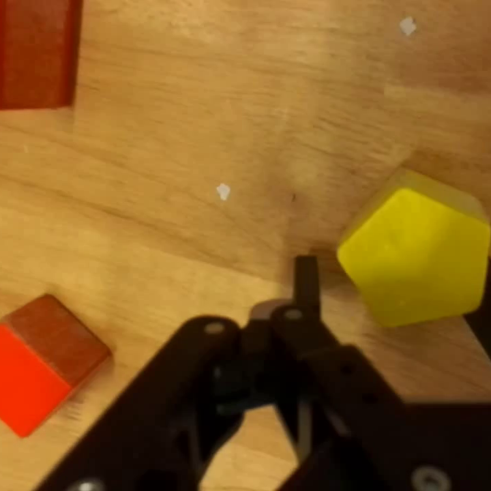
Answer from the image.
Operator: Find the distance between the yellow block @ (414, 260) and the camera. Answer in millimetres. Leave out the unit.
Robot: 141
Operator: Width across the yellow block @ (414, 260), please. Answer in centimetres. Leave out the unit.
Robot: 4.1
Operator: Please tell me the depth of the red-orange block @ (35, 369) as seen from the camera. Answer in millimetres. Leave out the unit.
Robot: 177
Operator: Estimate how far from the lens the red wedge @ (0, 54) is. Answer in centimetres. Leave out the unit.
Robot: 14.2
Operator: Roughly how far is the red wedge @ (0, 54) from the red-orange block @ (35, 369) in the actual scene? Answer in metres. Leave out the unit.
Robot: 0.104
